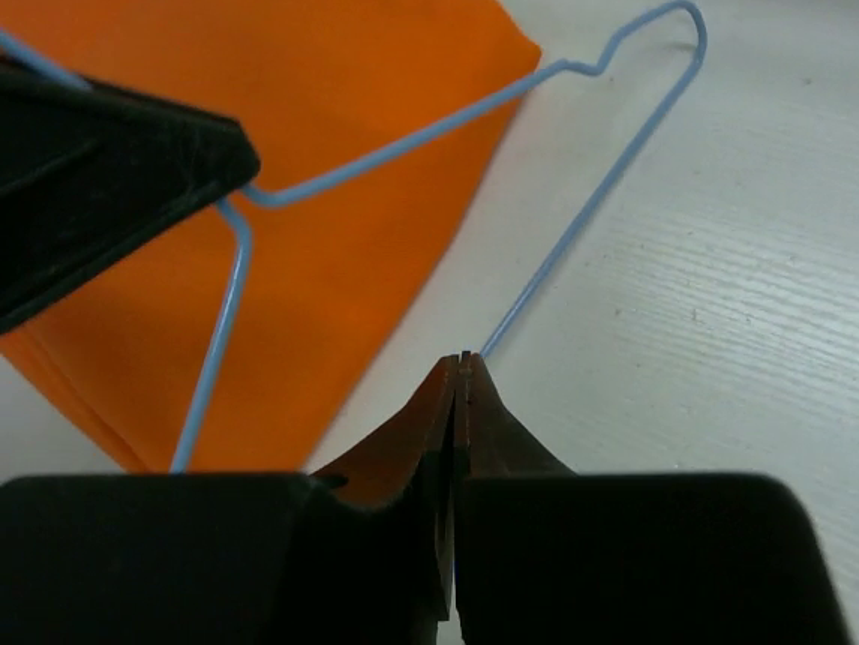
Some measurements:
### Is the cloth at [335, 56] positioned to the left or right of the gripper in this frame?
left

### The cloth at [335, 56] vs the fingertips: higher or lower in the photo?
higher

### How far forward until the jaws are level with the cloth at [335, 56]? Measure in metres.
0.196

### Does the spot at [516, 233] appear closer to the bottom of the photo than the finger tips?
no

